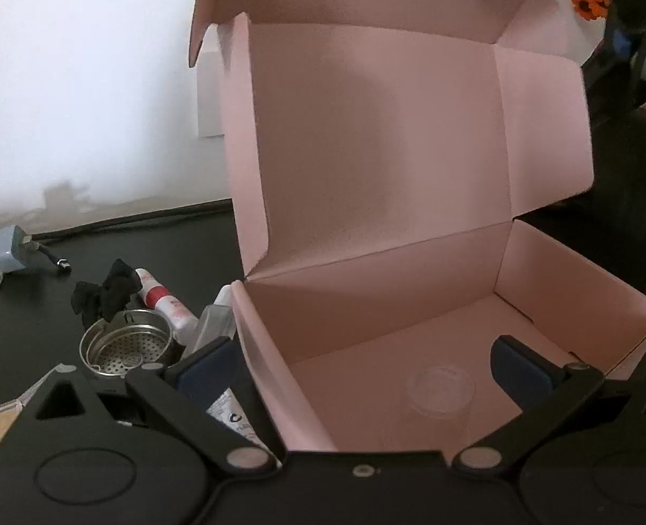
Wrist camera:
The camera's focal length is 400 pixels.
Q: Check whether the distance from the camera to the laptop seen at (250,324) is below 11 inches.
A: No laptop in view.
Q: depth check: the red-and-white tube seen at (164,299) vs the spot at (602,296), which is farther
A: The red-and-white tube seen at (164,299).
